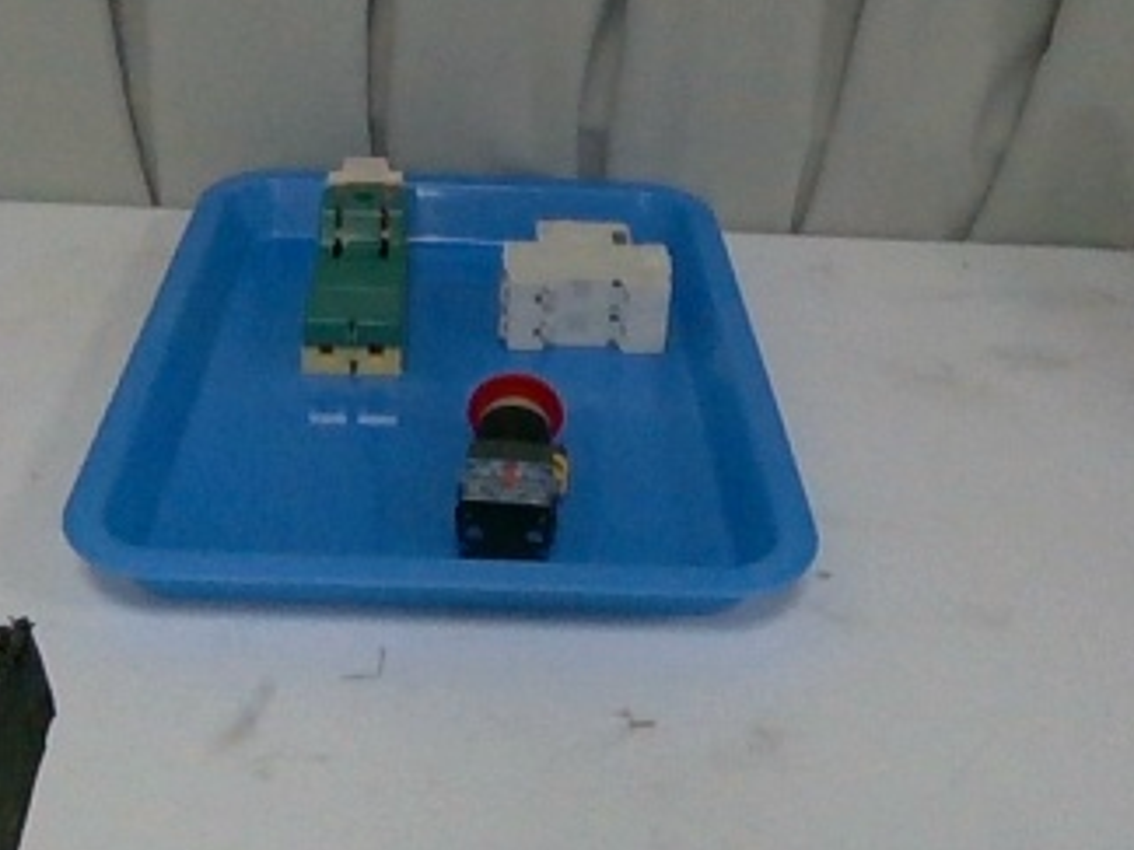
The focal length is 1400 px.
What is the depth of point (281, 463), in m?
0.563
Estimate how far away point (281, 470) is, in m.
0.558
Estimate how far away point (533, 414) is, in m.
0.539
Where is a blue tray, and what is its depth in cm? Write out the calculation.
Position in the image: (243, 480)
Edges: (125, 381), (776, 403)
Size in the image = sqrt((776 - 125)^2 + (403 - 381)^2) = 651 px
Real size ≈ 25.7 cm
Depth = focal length * real size / size in the image = 1400 * 25.7 / 651 = 55.3 cm
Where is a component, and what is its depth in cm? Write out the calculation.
Position in the image: (586, 288)
Edges: (502, 283), (670, 288)
Size in the image = sqrt((670 - 502)^2 + (288 - 283)^2) = 168 px
Real size ≈ 7.5 cm
Depth = focal length * real size / size in the image = 1400 * 7.5 / 168 = 62.5 cm
